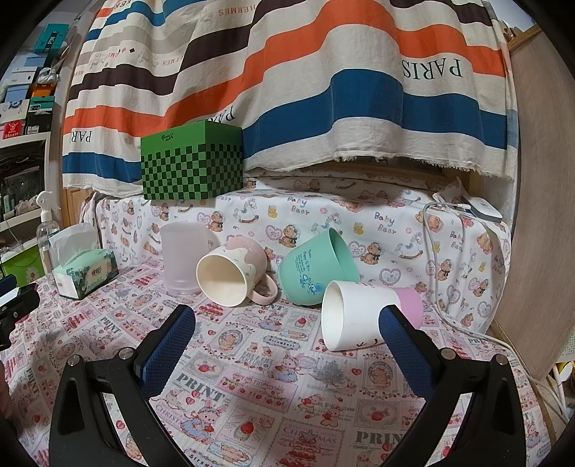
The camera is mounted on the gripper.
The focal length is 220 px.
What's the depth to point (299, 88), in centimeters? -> 28.6 cm
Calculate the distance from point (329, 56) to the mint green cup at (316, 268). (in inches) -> 11.2 in
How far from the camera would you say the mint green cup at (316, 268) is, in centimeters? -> 26.4 cm
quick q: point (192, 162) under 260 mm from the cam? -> No
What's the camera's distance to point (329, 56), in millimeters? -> 214 mm
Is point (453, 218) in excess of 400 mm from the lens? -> No
